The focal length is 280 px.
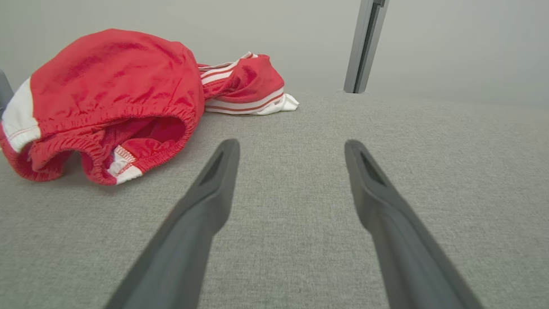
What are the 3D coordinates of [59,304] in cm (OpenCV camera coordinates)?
(-13.7, 9.5, 18.7)

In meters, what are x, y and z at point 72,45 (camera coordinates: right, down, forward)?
(-0.231, -0.125, 0.313)

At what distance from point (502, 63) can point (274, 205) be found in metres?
0.79

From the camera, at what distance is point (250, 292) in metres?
0.19

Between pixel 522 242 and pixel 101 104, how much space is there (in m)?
0.40

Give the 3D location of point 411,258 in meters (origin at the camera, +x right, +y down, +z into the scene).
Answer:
(0.031, 0.023, 0.060)

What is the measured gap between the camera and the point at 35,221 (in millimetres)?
235

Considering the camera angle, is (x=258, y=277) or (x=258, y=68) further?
(x=258, y=68)

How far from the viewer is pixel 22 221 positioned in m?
0.23

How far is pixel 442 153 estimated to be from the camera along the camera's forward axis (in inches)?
11.91

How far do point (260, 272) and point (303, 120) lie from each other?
0.679ft

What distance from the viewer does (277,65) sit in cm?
71.8

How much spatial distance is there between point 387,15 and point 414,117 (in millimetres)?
384

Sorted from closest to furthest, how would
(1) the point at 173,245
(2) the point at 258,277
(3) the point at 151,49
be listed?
1. (1) the point at 173,245
2. (2) the point at 258,277
3. (3) the point at 151,49

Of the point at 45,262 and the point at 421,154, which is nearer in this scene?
the point at 45,262

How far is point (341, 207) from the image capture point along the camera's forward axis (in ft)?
0.79

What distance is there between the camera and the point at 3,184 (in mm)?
271

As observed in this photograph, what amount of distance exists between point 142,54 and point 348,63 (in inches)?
21.04

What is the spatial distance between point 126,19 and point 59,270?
26.62 inches

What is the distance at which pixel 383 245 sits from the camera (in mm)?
69

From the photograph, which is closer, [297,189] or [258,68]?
[297,189]

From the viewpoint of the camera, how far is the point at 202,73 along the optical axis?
0.35 metres

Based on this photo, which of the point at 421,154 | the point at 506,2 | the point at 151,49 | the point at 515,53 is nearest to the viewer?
the point at 421,154
